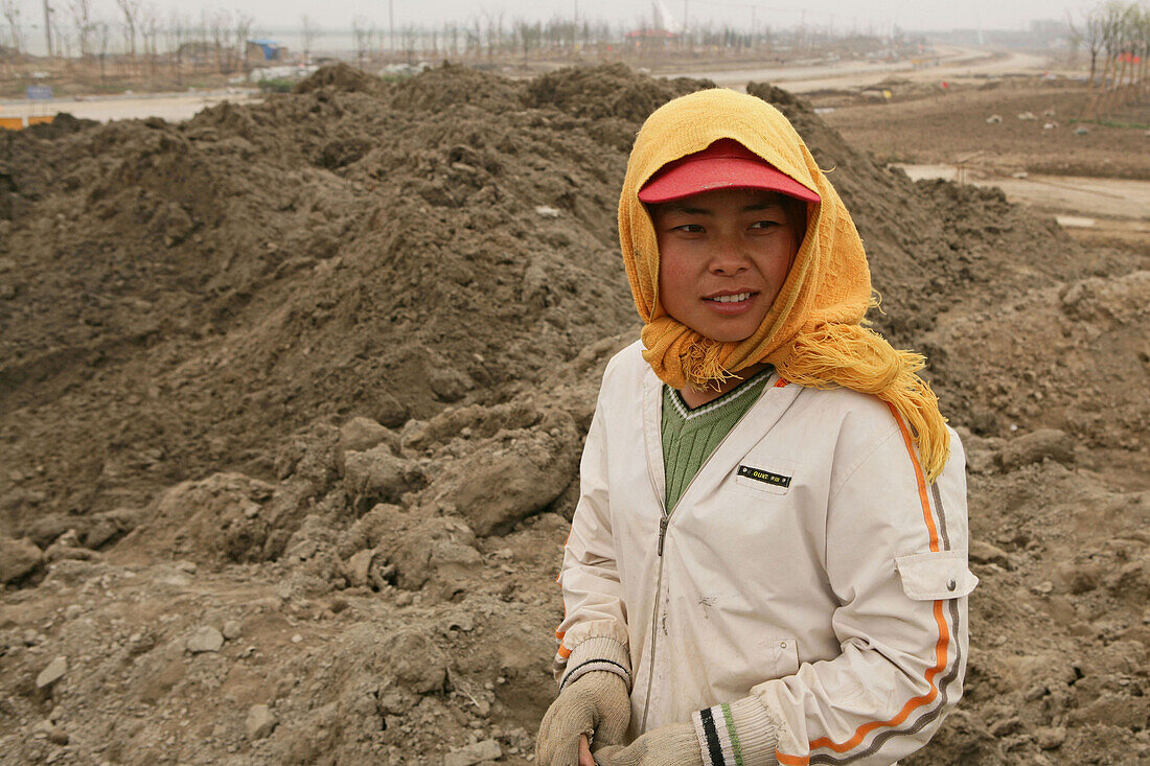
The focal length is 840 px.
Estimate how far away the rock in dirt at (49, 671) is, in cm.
322.1
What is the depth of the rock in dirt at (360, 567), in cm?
388.7
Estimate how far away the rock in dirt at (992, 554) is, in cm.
407.0
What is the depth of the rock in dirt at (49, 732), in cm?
300.4
